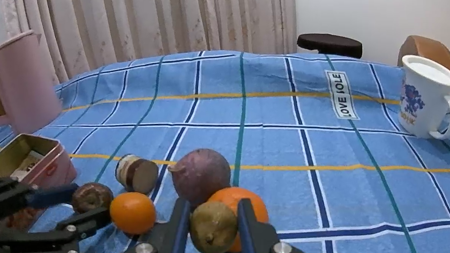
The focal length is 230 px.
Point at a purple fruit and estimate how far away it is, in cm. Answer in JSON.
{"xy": [202, 173], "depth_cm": 16.9}
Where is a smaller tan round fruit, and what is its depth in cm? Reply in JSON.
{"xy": [214, 227], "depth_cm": 10.4}
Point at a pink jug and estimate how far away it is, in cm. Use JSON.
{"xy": [30, 101], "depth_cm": 37.1}
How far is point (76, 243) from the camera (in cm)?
12.5
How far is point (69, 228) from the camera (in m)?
0.132
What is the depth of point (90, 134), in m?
0.330
